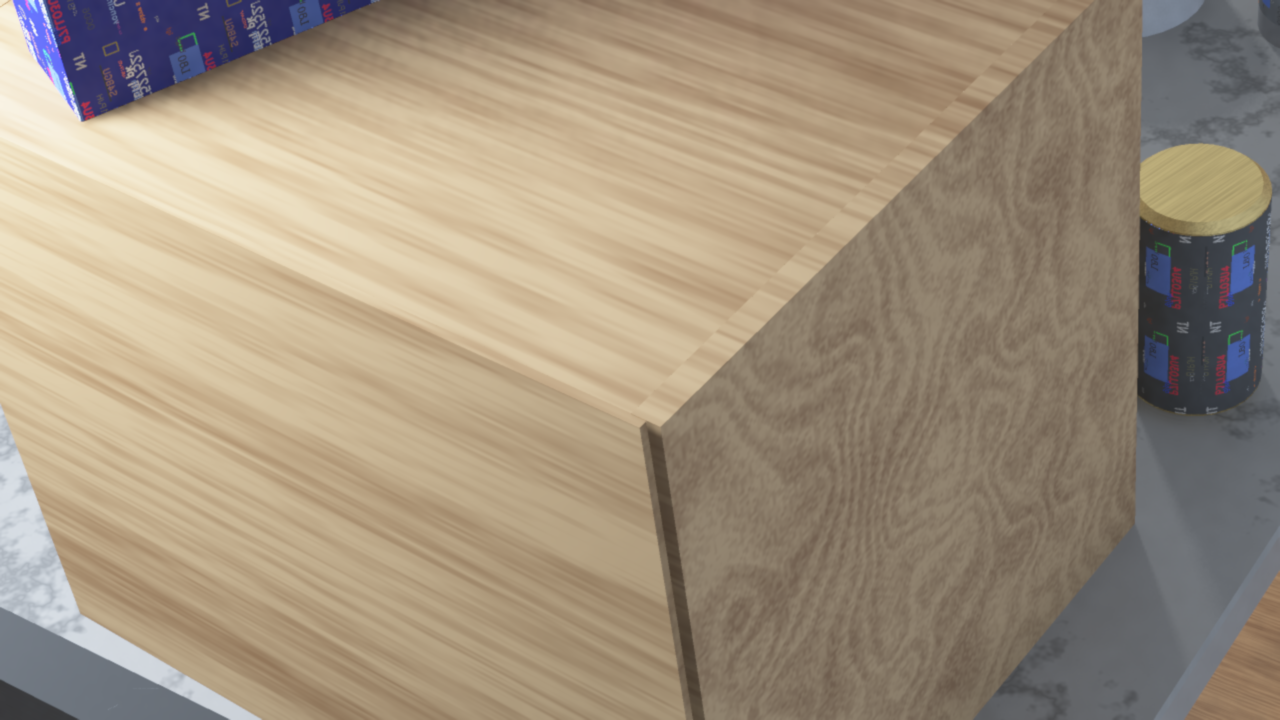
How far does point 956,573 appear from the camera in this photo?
108.8 cm

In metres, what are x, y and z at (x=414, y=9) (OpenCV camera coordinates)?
(-0.090, -0.140, 1.052)

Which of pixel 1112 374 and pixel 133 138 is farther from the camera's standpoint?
pixel 1112 374

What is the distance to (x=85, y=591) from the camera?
1.247 metres

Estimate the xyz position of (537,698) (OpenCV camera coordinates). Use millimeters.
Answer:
(-40, 131, 1019)

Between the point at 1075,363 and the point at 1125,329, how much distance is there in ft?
0.142

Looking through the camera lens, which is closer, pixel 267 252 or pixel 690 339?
pixel 690 339

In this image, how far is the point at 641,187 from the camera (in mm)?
950

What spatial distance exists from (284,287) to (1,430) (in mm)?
476

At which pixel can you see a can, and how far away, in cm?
[1201, 278], 121.7 cm

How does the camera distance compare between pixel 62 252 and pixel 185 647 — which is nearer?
pixel 62 252

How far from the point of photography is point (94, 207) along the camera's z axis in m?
1.005

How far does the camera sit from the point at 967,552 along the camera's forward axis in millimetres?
1089

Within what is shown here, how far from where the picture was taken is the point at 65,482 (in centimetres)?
118.4

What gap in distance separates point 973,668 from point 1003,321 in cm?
17.9

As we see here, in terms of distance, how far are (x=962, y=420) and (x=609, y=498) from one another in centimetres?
20.1

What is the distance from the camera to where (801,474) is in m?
0.946

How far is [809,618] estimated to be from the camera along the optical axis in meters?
0.993
